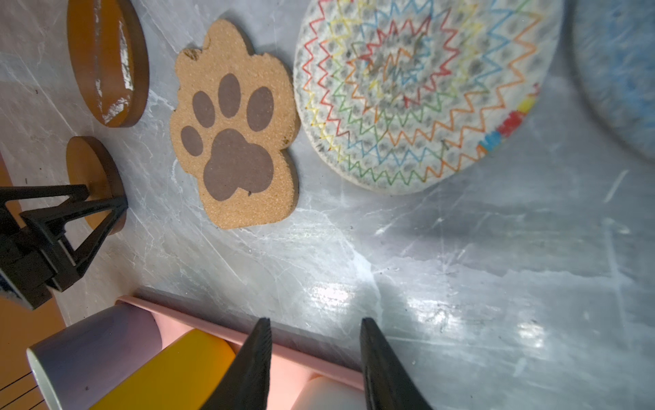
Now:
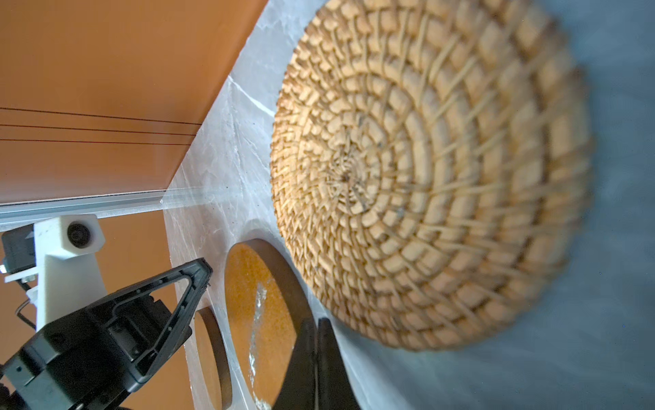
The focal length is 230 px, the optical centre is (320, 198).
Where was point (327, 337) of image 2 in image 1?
on the gripper
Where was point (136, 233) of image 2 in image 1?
out of view
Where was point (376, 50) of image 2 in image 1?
out of view
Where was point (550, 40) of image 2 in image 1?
out of view
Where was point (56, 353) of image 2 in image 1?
out of view
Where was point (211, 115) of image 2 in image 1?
out of view
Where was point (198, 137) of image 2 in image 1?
out of view
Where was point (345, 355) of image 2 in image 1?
[153, 21]
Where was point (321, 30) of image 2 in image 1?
out of view
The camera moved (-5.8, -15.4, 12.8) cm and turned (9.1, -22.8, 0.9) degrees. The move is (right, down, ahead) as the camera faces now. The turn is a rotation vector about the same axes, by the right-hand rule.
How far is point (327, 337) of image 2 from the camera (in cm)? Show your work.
In image 1: it moves with the camera, so can't triangulate
Depth by eye ≈ 7.9 cm
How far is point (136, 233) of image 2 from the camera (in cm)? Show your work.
In image 1: out of view, so can't triangulate
Depth by eye ≈ 56.1 cm
